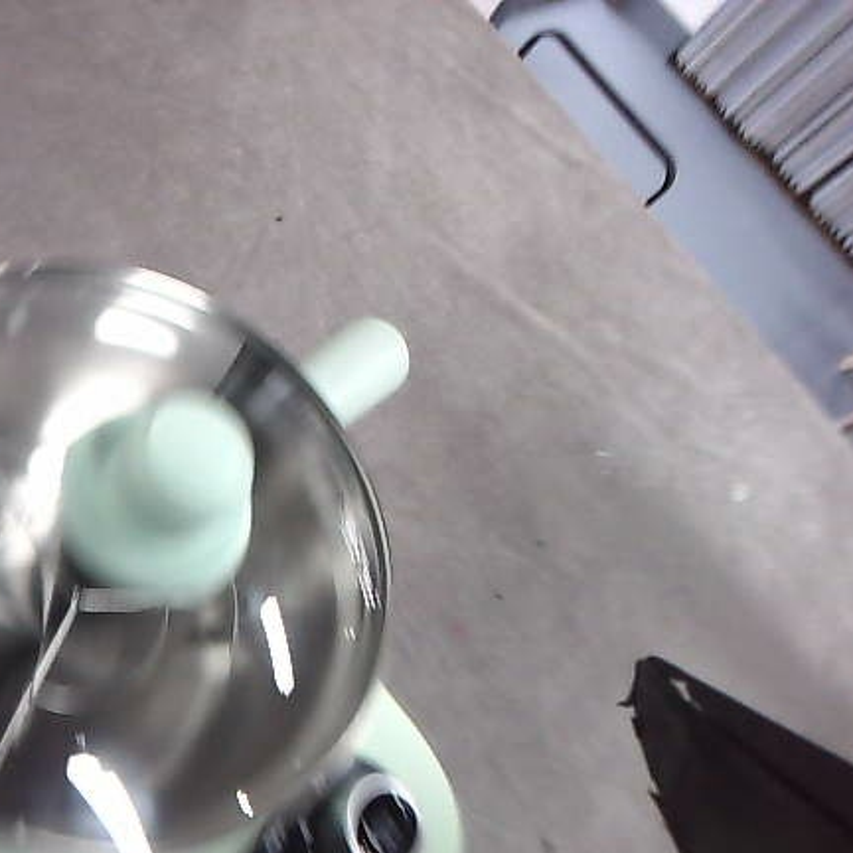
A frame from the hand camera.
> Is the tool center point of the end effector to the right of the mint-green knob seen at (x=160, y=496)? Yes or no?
yes
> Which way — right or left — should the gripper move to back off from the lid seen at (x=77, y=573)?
right
